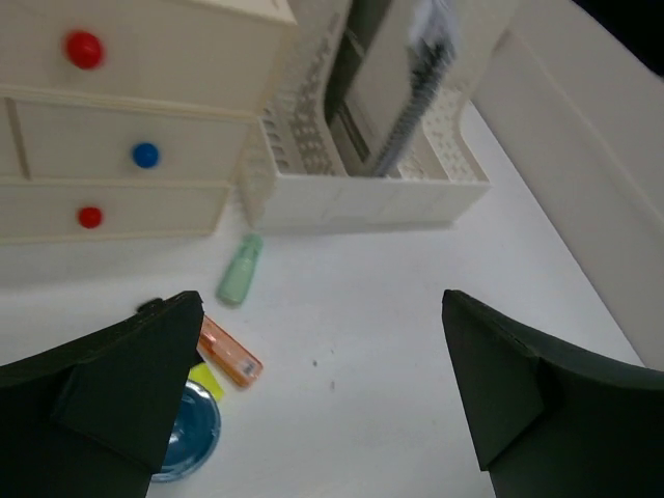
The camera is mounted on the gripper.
### Viewed upside down, would the green tube located at 240,269 look lower in the photo than the yellow scrap located at 209,376?
yes

### Would nudging the camera rightward bring the yellow scrap located at 209,376 closer to the middle of the view?
no

### If one arm comes in from the left edge of the photo and another from the right, which arm is nearer to the yellow scrap located at 209,376, left or right?
left

### Which side should I shove the blue dish located at 186,431 from, right or left, so it slides out of the frame across the more distant side edge?
left

